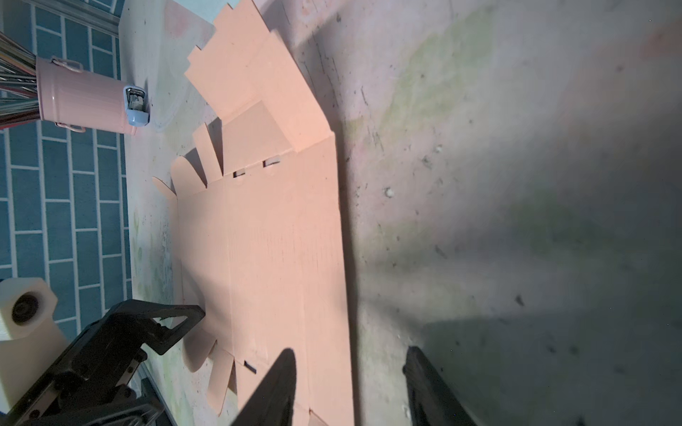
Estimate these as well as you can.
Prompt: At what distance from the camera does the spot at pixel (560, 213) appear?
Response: The spot at pixel (560, 213) sits about 7.0 centimeters away.

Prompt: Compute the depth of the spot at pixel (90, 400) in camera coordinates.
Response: It's about 20.4 centimeters away.

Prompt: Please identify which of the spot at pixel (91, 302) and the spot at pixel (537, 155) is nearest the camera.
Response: Closer: the spot at pixel (537, 155)

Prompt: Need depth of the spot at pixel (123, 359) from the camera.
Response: The depth is 23.7 centimeters.

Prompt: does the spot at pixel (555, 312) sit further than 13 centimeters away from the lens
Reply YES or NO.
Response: NO

